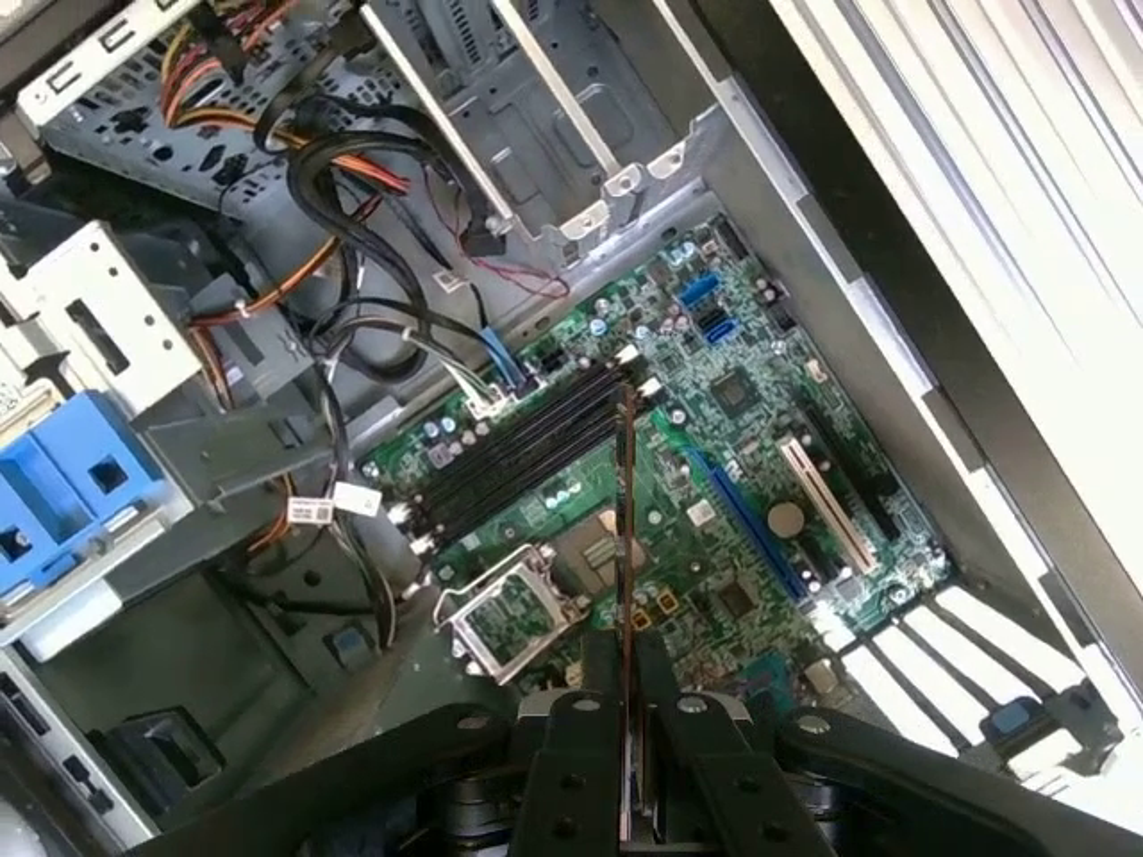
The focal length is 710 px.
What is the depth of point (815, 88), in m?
0.215
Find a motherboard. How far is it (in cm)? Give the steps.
Position in the image: (779, 531)
Opposite edges: (466, 656), (841, 393)
Apparent size = √((841 − 466)² + (656 − 393)²) = 458 px
Actual size ≈ 24.8 cm
Distance from the camera = focal length × actual size / apparent size = 710 × 24.8 / 458 = 38.4 cm
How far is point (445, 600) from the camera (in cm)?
38.9
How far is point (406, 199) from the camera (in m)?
0.376
